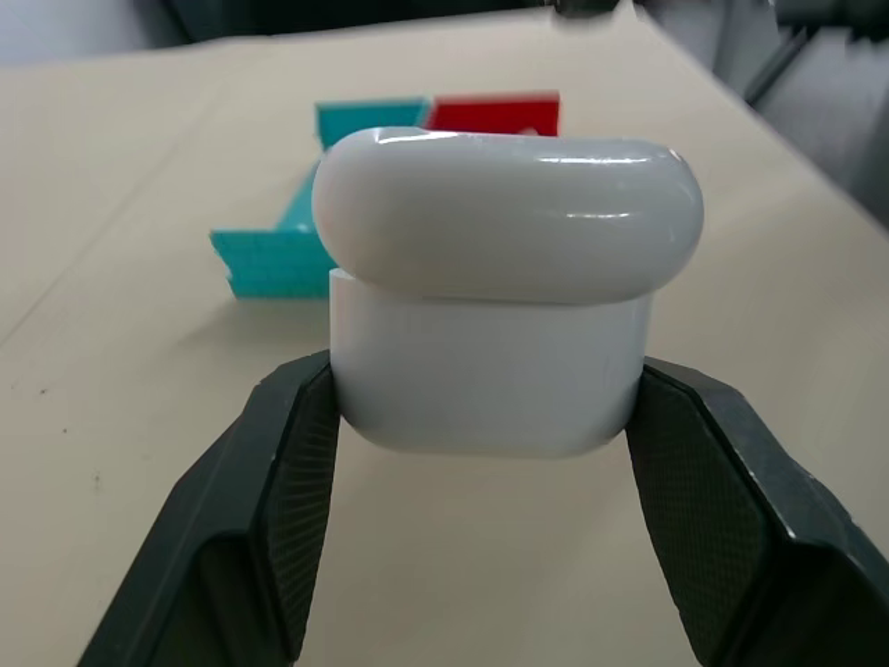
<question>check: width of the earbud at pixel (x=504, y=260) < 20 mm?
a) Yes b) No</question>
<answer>b)</answer>
